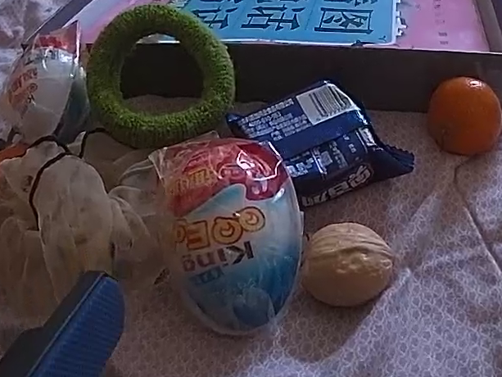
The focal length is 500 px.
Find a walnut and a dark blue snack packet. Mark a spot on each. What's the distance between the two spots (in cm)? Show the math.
Walnut: pixel (349, 262), depth ~ 17.6 cm
Dark blue snack packet: pixel (323, 142), depth ~ 21.6 cm
Gap in the image plane ~ 4.3 cm
Depth gap = 21.6 - 17.6 = 4.0 cm
Straight-line distance = sqrt(gap in the image plane**2 + depth gap**2) = sqrt(4.3**2 + 4.0**2) = 5.9 cm
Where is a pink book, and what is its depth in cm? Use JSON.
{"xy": [314, 19], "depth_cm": 34.4}
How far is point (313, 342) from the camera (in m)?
0.17
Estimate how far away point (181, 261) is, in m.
0.16
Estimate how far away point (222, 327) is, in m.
0.17
